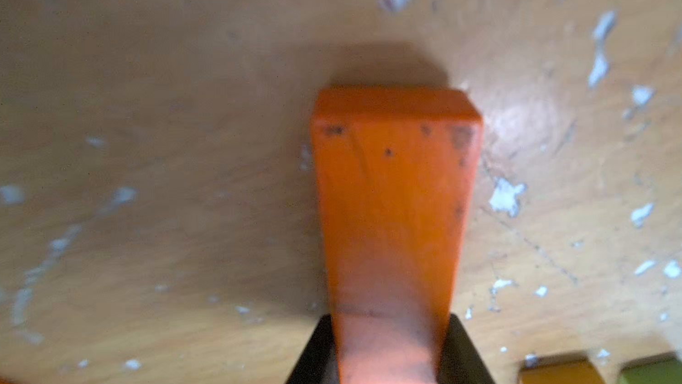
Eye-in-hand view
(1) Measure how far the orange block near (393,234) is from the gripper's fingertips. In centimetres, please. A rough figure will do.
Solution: 5 centimetres
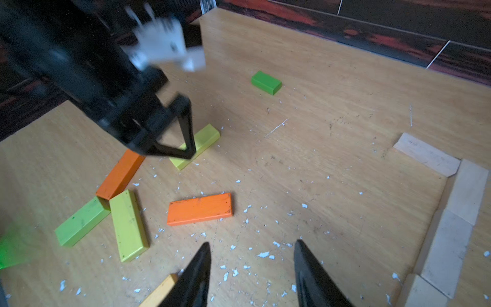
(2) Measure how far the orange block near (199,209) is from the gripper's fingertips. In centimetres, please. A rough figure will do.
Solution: 16 centimetres
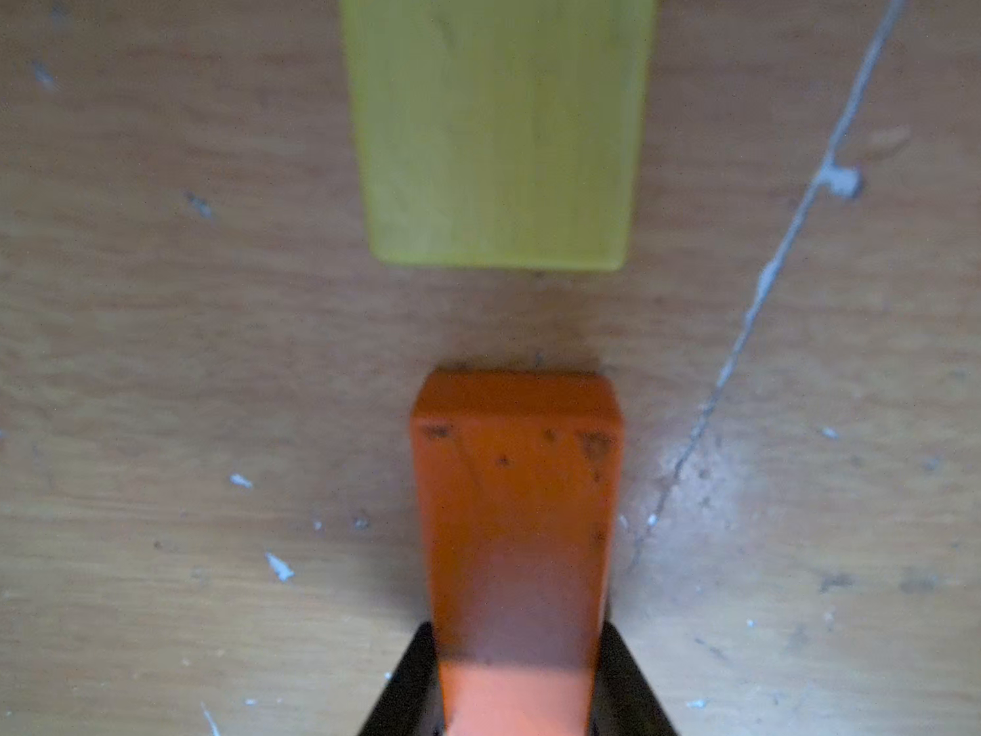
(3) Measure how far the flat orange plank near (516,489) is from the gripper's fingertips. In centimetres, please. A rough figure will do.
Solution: 5 centimetres
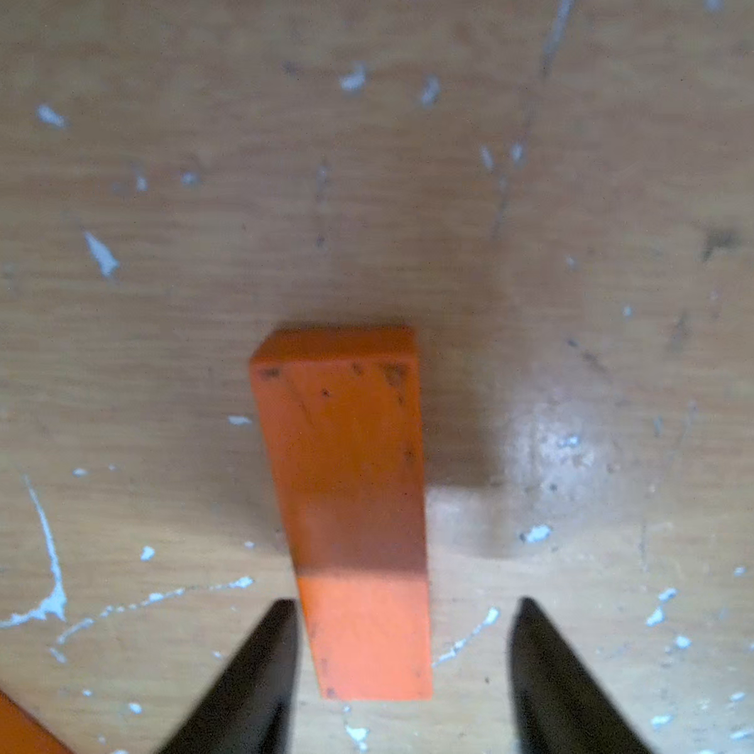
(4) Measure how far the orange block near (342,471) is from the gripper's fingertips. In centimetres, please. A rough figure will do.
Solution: 4 centimetres
